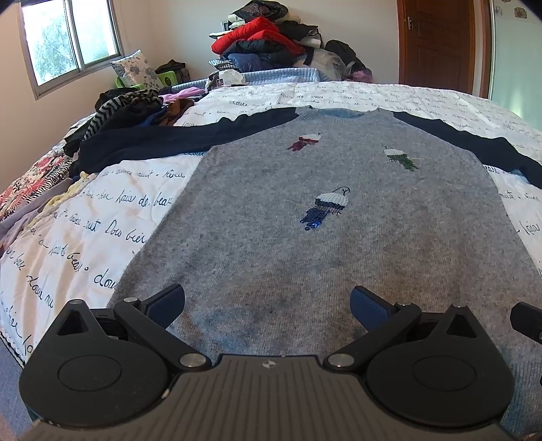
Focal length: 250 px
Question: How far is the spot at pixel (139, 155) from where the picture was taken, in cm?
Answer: 44.2 centimetres, roughly.

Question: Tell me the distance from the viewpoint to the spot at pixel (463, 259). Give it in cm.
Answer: I'd estimate 17.9 centimetres.

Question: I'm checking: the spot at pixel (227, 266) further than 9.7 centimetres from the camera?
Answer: yes

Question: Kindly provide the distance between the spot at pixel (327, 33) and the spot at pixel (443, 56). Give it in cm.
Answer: That's roughly 124.1 centimetres.

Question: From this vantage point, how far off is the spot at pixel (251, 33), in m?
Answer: 1.505 metres or so.

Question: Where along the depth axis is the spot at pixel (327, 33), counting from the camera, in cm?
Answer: The spot at pixel (327, 33) sits about 189.1 centimetres away.

